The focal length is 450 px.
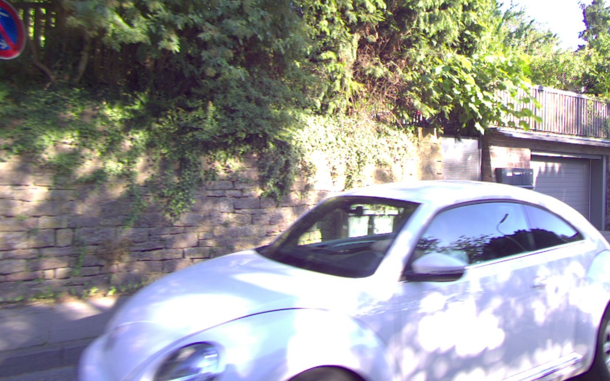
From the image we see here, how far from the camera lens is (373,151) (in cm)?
771

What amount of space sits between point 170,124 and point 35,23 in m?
1.76

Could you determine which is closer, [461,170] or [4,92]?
[4,92]

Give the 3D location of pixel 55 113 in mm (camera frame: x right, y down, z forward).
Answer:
(-2937, -882, 5566)

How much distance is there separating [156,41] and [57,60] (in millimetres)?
1246

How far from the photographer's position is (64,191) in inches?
216

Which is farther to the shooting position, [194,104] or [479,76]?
[479,76]

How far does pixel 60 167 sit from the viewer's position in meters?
5.48

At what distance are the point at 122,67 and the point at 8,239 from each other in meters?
2.53

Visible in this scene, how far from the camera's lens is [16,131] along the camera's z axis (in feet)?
17.4

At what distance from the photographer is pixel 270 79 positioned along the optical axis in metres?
6.37

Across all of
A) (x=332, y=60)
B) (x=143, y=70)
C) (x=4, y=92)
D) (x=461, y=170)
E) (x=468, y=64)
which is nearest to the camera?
(x=4, y=92)

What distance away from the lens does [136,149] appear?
5818 mm

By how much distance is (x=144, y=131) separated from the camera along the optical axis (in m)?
5.94

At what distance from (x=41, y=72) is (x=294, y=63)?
135 inches

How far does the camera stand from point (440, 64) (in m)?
7.40

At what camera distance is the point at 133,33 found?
15.8ft

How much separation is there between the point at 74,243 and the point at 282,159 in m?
2.89

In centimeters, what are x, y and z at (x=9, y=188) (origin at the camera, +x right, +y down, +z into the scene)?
(-318, -2, 516)

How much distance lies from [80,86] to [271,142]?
2602 millimetres

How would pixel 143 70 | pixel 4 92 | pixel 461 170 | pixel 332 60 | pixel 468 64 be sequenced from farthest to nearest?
pixel 461 170, pixel 468 64, pixel 332 60, pixel 143 70, pixel 4 92

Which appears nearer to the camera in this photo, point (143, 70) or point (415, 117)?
point (143, 70)

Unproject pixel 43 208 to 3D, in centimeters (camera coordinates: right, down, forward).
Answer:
(-292, 18, 534)
